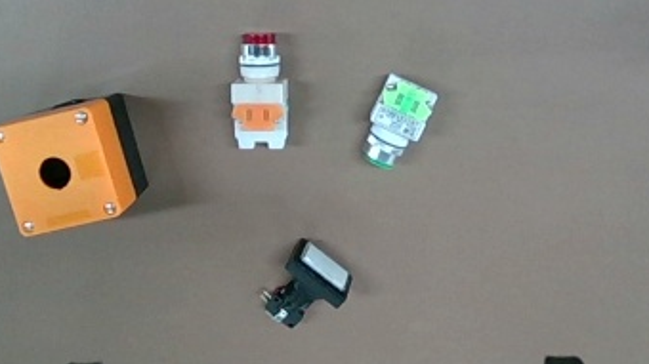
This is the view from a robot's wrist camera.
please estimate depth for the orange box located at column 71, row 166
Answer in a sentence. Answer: In this image, the depth of the orange box located at column 71, row 166 is roughly 49.0 centimeters.
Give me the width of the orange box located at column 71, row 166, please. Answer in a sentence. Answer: The orange box located at column 71, row 166 measures 8.9 centimeters across.
